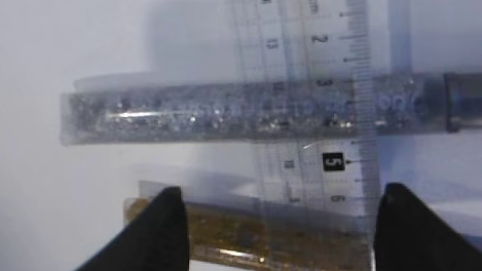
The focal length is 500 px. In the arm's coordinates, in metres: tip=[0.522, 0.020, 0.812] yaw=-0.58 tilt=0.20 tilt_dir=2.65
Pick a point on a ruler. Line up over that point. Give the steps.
Ruler: at (338, 123)
Going straight down, the gripper lands at: (287, 167)
Error right in the image ≈ 0.013 m
Error up in the image ≈ 0.015 m
Image right, in the arm's axes = (cos(yaw), sin(yaw)) = (cos(-0.58), sin(-0.58)) = (0.836, -0.548)
Image up, in the arm's axes = (-sin(yaw), cos(yaw)) = (0.548, 0.836)
Move = error right · image right + error up · image up = 0.013 · (0.836, -0.548) + 0.015 · (0.548, 0.836) = (0.019, 0.005) m
Goal = tip + move = (0.522, 0.020) + (0.019, 0.005) = (0.541, 0.025) m
Length of the move = √(0.019² + 0.005²) = 0.01965 m
Lined up before moving (within 0.02 m)? 0.01965 < 0.02, so yes
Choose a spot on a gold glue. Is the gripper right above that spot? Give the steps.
Gold glue: at (271, 241)
Going straight down, the gripper lands at: (287, 167)
Error right in the image ≈ -0.005 m
Error up in the image ≈ -0.022 m
Image right, in the arm's axes = (cos(yaw), sin(yaw)) = (cos(-0.58), sin(-0.58)) = (0.836, -0.548)
Image up, in the arm's axes = (-sin(yaw), cos(yaw)) = (0.548, 0.836)
Move = error right · image right + error up · image up = -0.005 · (0.836, -0.548) + (-0.022) · (0.548, 0.836) = (-0.016, -0.016) m
Goal = tip + move = (0.522, 0.020) + (-0.016, -0.016) = (0.506, 0.004) m
Length of the move = √((-0.016)² + (-0.016)²) = 0.023 m
Lined up (within 0.02 m)? 0.023 ≥ 0.02, so no
